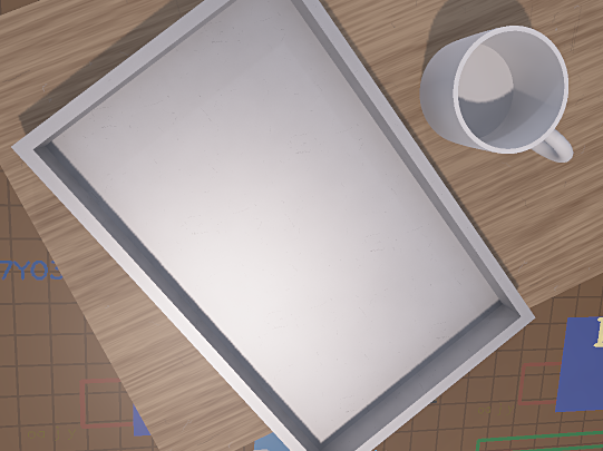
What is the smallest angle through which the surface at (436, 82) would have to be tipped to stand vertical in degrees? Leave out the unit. 1
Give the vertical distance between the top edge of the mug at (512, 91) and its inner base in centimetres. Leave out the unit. 6.3
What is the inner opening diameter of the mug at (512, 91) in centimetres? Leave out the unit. 7.1
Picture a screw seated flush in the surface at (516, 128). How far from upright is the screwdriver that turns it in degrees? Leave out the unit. 88
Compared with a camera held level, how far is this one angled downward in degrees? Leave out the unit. 76
